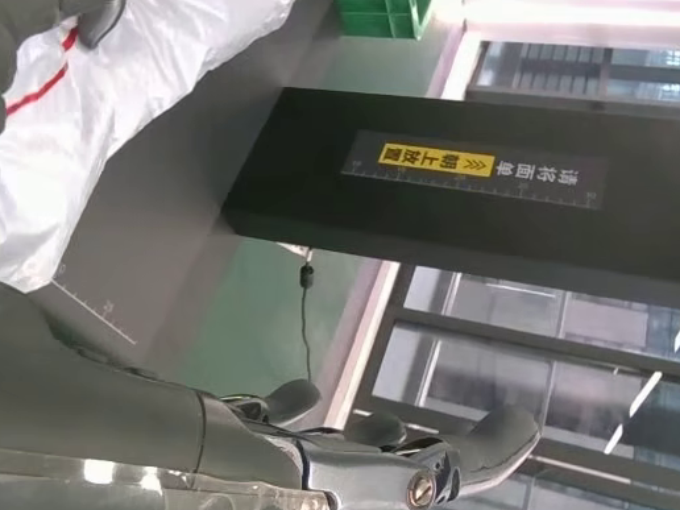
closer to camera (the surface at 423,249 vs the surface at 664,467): the surface at 423,249
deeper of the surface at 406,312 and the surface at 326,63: the surface at 406,312
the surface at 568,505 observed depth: 2.135 m
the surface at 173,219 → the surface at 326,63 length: 0.259 m
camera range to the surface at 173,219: 0.384 m
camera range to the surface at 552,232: 0.353 m
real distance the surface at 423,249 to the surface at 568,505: 2.191 m
